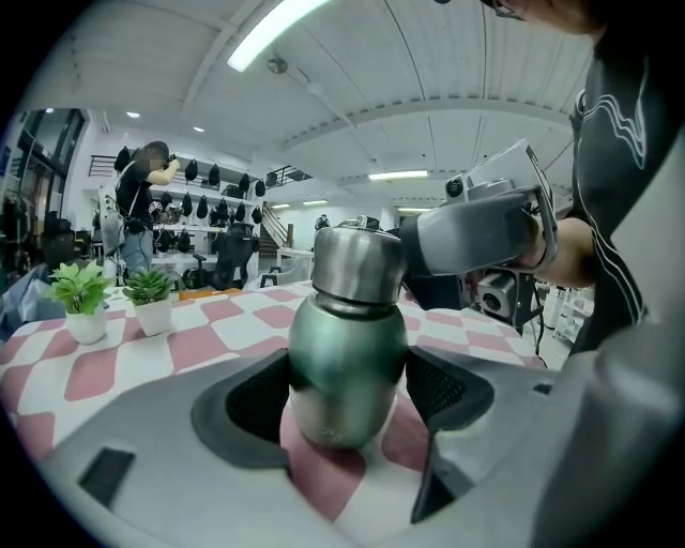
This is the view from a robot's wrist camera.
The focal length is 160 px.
Q1. which one closer to camera, the spot at pixel (232, 176) or the spot at pixel (285, 151)?
A1. spot at pixel (232, 176)

Q2. Which of the spot at pixel (384, 157) and the spot at pixel (339, 374) is the camera farther from?
A2. spot at pixel (384, 157)

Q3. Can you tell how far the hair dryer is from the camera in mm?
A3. Can't see any hair dryer

Q4. the green bottle vs the spot at pixel (336, 170), which is further away
A4. spot at pixel (336, 170)

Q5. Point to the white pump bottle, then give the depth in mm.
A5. No white pump bottle in view

